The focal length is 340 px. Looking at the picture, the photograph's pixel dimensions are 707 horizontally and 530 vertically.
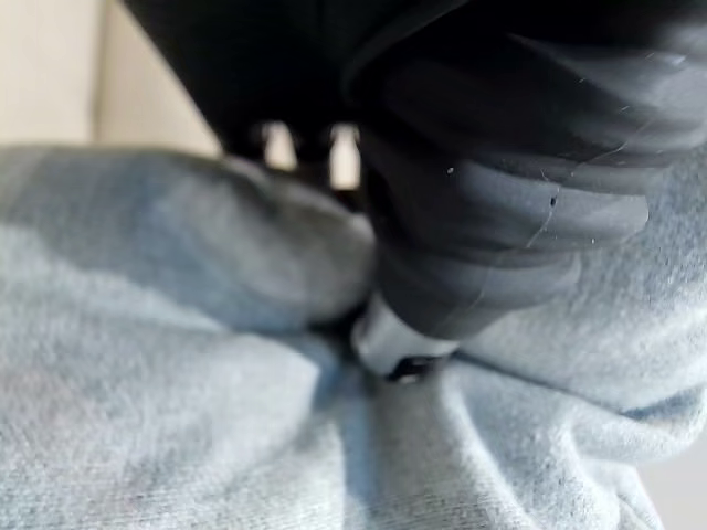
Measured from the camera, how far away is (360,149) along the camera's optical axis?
6.8 cm

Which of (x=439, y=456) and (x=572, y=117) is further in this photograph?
(x=439, y=456)

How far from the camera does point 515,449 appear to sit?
0.08m

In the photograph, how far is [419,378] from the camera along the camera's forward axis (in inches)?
3.37

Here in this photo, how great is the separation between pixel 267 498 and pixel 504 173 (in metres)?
0.07

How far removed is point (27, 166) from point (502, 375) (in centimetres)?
12.0

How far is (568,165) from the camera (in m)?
0.05

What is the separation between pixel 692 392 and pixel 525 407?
0.150 feet

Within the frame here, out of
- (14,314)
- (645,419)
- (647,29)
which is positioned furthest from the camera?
(645,419)

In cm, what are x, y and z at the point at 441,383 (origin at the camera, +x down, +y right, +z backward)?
(2.4, 2.0, -8.4)

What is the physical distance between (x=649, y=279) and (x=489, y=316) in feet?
0.11

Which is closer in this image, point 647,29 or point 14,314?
point 647,29

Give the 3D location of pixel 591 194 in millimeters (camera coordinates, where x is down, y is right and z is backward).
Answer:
(-14, 36, -55)

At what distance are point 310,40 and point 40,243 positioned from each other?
0.219ft

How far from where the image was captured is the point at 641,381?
81mm

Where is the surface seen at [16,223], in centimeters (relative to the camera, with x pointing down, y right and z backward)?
(-1.2, -6.9, -6.9)

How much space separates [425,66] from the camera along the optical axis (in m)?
0.05

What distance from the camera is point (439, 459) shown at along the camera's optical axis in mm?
72

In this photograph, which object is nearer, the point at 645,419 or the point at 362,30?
the point at 362,30

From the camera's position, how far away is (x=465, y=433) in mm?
75

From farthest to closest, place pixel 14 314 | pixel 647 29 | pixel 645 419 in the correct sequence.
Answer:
pixel 645 419 → pixel 14 314 → pixel 647 29

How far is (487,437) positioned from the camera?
79 millimetres

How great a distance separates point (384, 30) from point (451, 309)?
48mm
